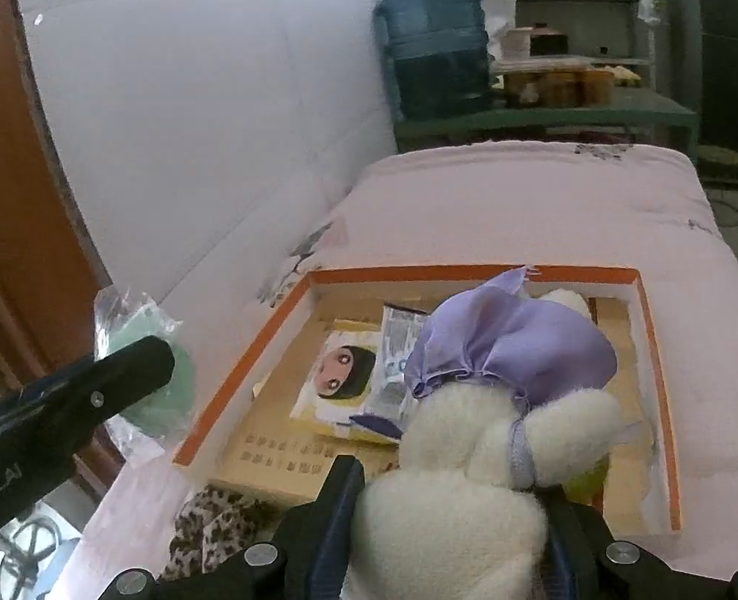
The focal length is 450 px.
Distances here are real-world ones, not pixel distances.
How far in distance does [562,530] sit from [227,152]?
1.725ft

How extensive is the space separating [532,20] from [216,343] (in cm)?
223.9

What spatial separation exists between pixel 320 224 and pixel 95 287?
0.363 metres

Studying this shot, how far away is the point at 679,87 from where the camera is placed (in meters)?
1.657

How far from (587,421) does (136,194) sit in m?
0.405

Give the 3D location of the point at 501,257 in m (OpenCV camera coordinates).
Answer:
(0.131, -0.044, 0.441)

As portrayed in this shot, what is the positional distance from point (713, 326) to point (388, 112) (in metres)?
0.997

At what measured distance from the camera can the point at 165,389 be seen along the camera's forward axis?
0.537 feet

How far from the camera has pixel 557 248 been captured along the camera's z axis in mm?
431

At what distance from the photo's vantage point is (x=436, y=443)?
100mm

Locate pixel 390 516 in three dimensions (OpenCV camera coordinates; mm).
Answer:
(3, 46, 88)

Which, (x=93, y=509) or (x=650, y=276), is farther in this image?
(x=93, y=509)

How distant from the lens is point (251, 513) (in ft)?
0.769

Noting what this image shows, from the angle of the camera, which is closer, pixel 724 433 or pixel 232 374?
pixel 724 433

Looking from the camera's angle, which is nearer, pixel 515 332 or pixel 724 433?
pixel 515 332

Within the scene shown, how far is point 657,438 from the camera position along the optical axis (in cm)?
21.1

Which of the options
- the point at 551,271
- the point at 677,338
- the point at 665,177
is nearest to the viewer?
the point at 677,338

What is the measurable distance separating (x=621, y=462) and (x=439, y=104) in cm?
112.5

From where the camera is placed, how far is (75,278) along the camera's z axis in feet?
1.006

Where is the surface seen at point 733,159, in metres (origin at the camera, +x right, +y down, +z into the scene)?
(1.395, -0.616, 1.302)

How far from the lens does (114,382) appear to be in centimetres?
13.3

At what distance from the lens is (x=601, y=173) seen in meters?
0.565

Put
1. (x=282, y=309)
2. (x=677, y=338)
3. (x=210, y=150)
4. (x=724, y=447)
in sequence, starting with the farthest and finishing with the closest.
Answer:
(x=210, y=150)
(x=282, y=309)
(x=677, y=338)
(x=724, y=447)
